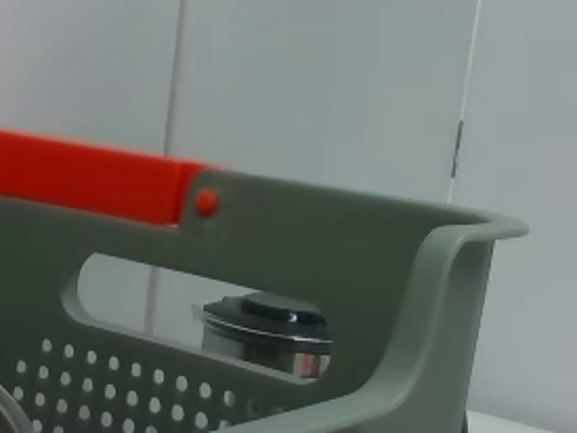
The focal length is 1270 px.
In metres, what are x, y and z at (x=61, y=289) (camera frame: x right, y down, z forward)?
(-0.082, 0.026, 0.457)

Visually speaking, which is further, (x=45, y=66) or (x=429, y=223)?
(x=45, y=66)

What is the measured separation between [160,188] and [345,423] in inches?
7.62

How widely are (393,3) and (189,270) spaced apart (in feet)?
1.483

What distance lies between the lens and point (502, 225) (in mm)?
326

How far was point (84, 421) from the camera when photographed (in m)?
0.448

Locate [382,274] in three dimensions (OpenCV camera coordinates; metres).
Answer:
(0.028, 0.017, 0.379)

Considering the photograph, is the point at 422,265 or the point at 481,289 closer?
the point at 422,265

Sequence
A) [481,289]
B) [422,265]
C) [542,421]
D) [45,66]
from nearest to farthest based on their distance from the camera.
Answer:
[422,265] < [481,289] < [45,66] < [542,421]

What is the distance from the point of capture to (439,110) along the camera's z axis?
0.937 metres

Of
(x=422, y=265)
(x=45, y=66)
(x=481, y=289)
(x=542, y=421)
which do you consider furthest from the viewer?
(x=542, y=421)

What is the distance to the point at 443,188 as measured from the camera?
3.182ft

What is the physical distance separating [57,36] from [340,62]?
0.868ft

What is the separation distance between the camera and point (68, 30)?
0.569 m

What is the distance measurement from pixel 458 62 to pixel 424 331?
2.255 feet

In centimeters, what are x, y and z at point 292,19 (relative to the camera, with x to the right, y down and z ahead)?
(0.2, -11.2, 73.2)

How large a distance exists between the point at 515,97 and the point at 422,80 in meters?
0.089

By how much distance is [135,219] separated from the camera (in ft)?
1.446

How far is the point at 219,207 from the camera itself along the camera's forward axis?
423mm

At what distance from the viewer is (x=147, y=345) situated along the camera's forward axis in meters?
0.438

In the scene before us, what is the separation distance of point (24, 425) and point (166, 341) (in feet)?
0.411

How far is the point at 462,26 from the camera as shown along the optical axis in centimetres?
95.1

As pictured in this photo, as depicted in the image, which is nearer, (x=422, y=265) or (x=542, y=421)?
(x=422, y=265)
